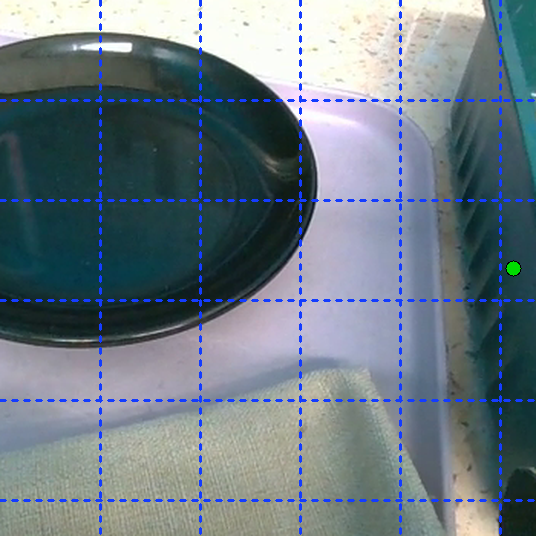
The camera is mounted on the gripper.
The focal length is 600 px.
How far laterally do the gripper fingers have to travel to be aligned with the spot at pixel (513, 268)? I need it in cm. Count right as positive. +8.1
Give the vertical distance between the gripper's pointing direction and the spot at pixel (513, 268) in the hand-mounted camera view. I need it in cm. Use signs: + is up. +0.2
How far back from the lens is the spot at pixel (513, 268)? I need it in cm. 16.2
